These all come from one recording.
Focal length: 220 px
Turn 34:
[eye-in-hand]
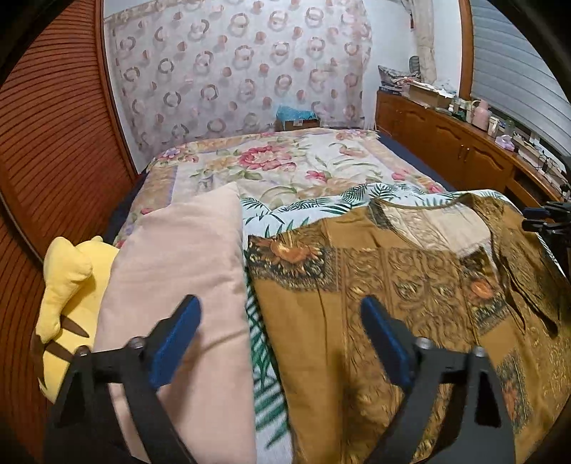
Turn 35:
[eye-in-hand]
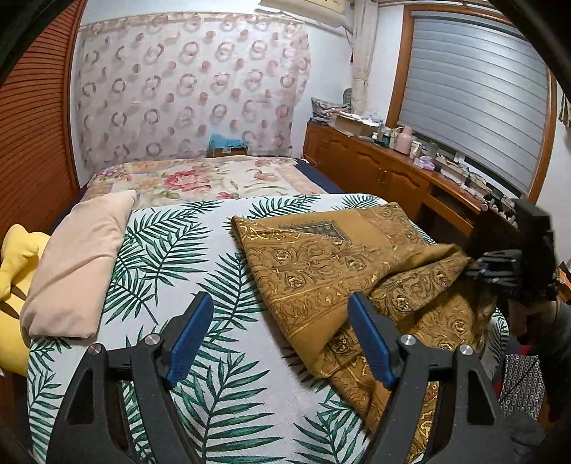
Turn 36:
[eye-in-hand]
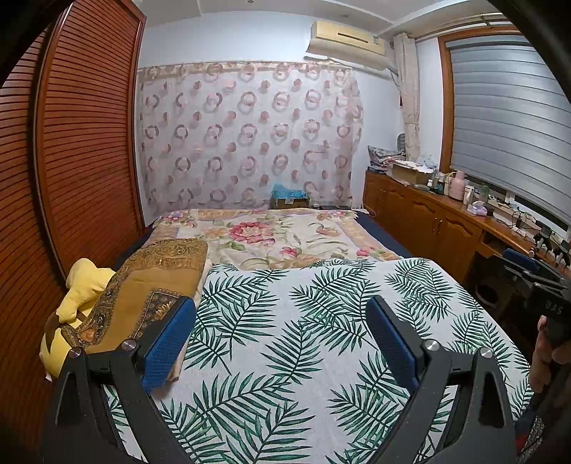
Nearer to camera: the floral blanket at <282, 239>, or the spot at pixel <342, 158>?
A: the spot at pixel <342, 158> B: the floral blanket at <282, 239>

B

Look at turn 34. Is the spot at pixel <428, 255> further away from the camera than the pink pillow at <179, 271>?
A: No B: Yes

B

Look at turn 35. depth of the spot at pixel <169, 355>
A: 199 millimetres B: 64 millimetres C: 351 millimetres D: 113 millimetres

B

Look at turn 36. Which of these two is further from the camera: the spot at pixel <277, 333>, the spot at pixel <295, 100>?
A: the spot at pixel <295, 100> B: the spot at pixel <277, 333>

A

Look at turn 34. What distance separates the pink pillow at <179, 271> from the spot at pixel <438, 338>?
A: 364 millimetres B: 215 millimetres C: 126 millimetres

B

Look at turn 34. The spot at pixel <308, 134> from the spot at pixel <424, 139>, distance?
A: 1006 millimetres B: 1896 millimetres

A

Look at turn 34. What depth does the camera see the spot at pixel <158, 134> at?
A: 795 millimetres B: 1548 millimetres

B

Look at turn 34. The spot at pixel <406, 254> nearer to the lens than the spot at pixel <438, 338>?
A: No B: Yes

A

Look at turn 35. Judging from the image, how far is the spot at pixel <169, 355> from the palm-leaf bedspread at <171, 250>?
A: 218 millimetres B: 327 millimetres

A

